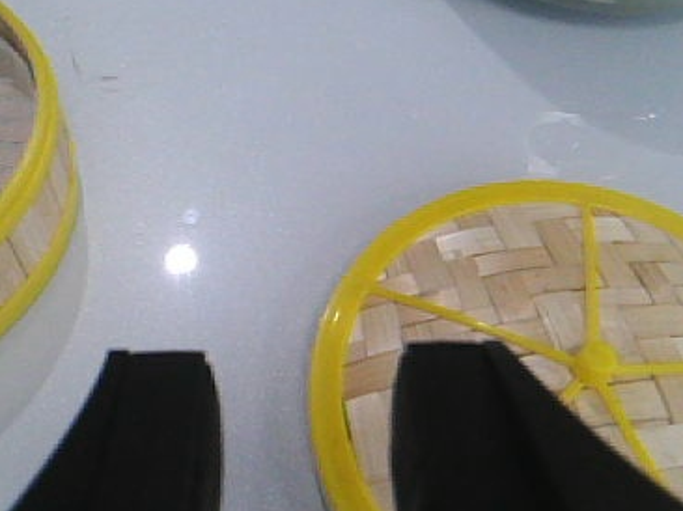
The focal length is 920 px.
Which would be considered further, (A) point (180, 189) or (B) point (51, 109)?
(A) point (180, 189)

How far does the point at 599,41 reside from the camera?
0.530 m

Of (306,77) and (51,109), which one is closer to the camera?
(51,109)

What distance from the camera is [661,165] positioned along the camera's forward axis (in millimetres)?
486

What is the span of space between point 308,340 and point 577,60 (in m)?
0.233

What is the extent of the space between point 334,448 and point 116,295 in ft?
0.417

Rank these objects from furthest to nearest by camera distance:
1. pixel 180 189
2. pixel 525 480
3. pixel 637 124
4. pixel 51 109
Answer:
pixel 637 124 > pixel 180 189 > pixel 51 109 > pixel 525 480

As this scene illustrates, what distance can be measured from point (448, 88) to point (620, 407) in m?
0.207

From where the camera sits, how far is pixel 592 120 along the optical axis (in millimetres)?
498

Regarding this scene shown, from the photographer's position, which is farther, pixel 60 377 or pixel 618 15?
pixel 618 15

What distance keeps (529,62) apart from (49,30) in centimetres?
27.5

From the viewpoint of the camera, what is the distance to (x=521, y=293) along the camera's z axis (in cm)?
40.0

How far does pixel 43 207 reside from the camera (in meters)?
0.399

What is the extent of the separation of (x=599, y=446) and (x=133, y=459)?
4.4 centimetres

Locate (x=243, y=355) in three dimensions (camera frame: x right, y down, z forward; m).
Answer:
(-0.044, 0.044, 0.414)

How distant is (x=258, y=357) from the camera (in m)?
0.414

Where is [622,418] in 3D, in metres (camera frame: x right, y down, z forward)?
(0.107, 0.061, 0.367)

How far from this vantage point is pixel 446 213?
0.437m

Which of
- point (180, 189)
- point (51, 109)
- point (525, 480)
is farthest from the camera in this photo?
point (180, 189)

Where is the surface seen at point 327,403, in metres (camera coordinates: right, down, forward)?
(-0.006, 0.060, 0.384)

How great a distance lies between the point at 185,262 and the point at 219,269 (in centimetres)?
1.7

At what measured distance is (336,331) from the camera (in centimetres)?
40.1

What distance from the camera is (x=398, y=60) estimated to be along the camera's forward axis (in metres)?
0.515
